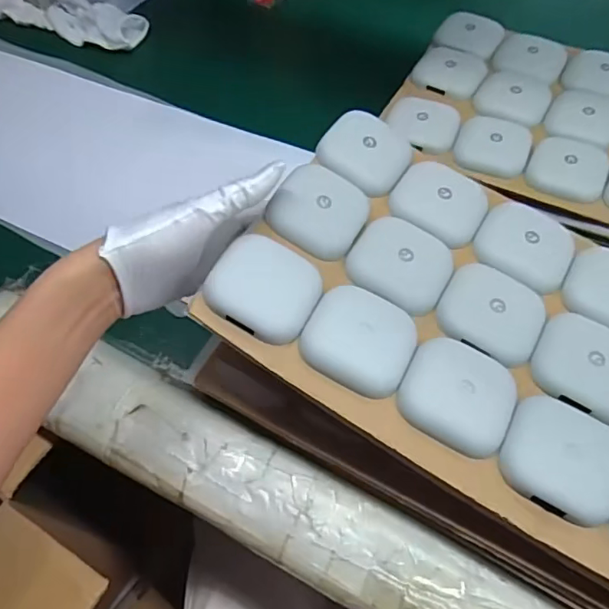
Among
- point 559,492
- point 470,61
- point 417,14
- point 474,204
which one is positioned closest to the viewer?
point 559,492

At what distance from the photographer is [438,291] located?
0.359 m

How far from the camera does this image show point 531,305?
0.357 meters

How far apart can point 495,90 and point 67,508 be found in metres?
0.686

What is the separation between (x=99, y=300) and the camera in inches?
12.55

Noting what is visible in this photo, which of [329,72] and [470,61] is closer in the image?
[470,61]

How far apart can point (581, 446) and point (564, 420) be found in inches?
0.67

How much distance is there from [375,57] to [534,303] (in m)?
0.567

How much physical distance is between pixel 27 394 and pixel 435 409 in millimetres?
238

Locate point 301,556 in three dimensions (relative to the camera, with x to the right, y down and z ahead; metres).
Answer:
(-0.002, 0.171, 0.364)

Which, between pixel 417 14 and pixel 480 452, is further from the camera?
pixel 417 14

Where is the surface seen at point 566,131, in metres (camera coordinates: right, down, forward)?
(0.239, -0.158, 0.489)

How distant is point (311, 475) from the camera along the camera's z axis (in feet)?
1.269

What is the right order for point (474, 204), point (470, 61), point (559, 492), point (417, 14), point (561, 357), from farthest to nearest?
point (417, 14) > point (470, 61) > point (474, 204) > point (561, 357) > point (559, 492)

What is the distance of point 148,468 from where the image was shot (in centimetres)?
40.1

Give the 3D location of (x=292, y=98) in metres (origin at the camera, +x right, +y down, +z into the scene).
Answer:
(-0.018, -0.310, 0.807)

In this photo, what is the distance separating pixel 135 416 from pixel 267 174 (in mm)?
217

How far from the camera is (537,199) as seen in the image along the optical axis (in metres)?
0.454

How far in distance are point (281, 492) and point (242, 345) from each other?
0.411ft

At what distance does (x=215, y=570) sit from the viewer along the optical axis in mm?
569

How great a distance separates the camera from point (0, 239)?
2.194 feet

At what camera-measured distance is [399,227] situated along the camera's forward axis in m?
0.372

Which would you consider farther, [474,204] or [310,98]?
[310,98]
